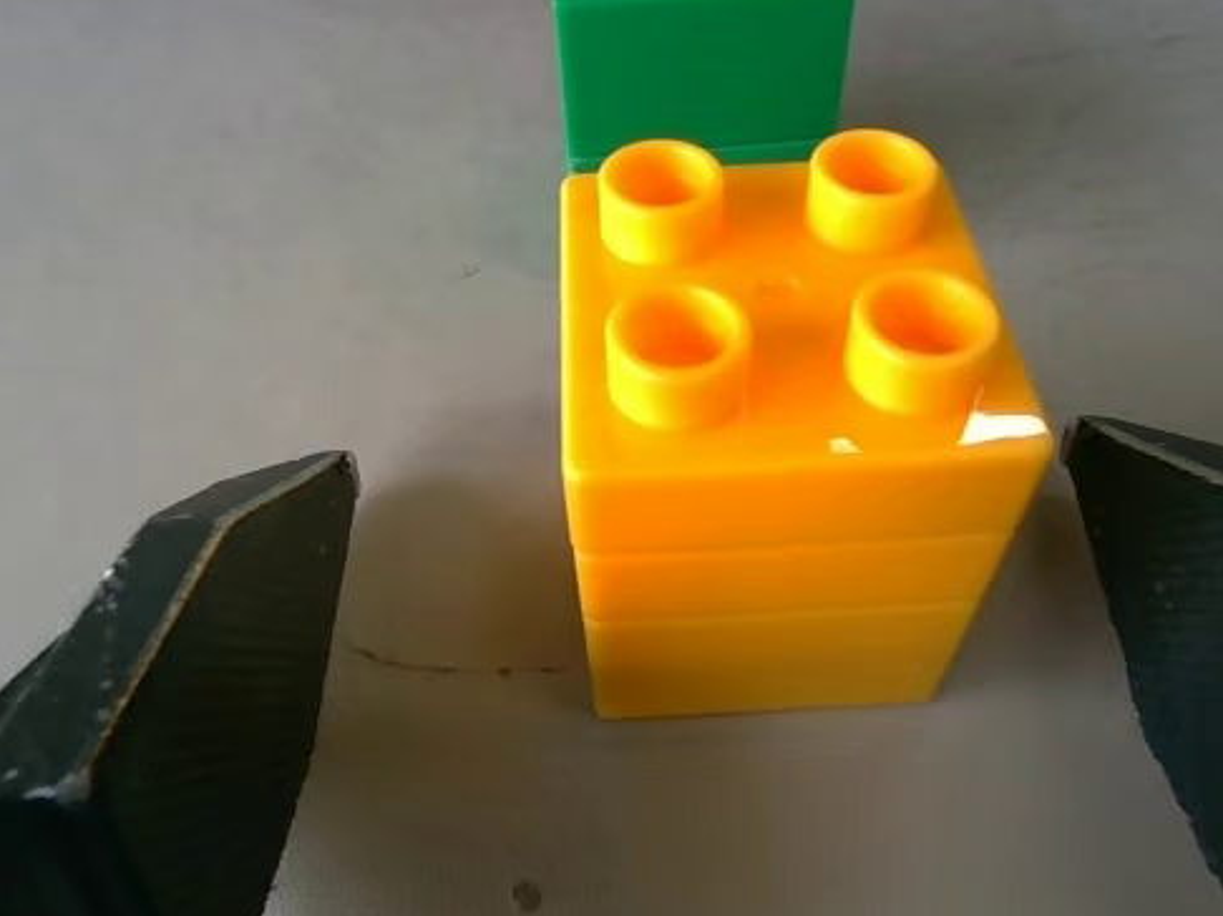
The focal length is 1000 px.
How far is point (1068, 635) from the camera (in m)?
0.094
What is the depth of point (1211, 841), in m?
0.073
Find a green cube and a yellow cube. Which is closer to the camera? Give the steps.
Green cube: at (698, 6), depth ≈ 10.4 cm
Yellow cube: at (788, 421), depth ≈ 6.8 cm
Depths: 6.8 < 10.4
Closer: yellow cube
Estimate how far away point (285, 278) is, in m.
0.126
